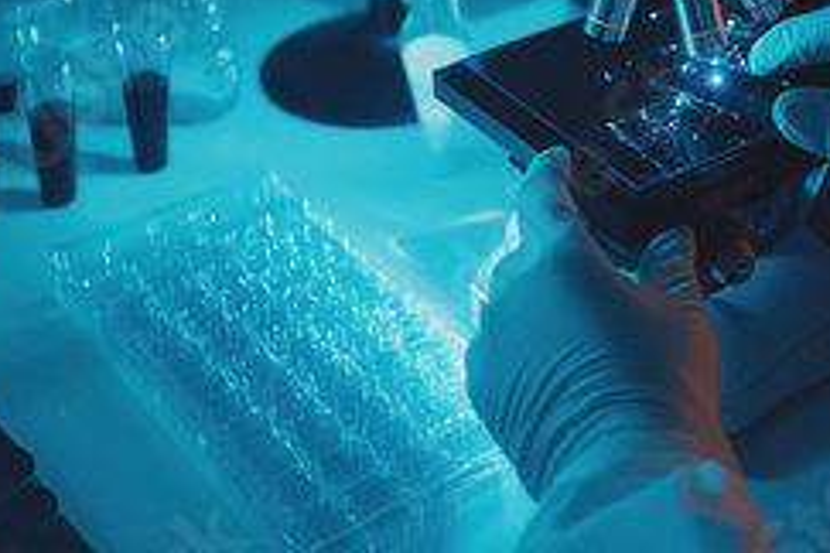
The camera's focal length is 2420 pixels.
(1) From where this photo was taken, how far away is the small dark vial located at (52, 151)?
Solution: 1.22 metres
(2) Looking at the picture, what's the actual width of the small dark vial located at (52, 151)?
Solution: 0.02 metres
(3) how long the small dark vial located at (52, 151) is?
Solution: 0.05 metres
